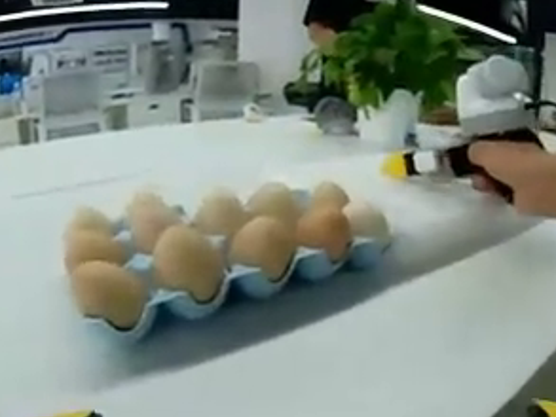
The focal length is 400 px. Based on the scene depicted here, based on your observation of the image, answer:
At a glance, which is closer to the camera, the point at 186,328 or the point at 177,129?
the point at 186,328

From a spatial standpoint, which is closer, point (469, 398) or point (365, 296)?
point (469, 398)

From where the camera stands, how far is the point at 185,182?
57.9cm

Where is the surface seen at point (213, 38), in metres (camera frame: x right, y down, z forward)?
(-1.151, -2.936, 6.510)

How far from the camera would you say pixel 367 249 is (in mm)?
292

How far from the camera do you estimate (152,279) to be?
0.767 feet

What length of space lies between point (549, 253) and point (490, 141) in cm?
13.9

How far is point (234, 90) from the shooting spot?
3.06 metres

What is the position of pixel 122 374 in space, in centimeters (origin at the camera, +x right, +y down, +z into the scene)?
(-9.1, 9.3, 20.5)

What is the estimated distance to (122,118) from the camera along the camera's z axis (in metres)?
2.67

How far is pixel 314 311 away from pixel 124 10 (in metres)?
7.45

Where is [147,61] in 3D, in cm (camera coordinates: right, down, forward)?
(-119.6, -132.8, 335.2)

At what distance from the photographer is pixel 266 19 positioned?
350.5cm

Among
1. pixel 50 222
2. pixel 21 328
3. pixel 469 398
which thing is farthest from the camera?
pixel 50 222

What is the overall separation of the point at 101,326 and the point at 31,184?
502mm

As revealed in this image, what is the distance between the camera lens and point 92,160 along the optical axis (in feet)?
2.42

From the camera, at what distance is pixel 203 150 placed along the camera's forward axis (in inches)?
31.53

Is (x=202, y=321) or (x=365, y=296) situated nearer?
(x=202, y=321)

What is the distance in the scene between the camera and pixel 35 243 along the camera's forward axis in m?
0.37

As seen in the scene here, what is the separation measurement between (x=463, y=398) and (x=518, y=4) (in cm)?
221.3

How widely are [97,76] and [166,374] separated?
8.924ft

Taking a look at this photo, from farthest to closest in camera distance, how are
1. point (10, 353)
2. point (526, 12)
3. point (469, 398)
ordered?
point (526, 12) → point (10, 353) → point (469, 398)

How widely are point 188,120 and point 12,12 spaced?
195.61 inches
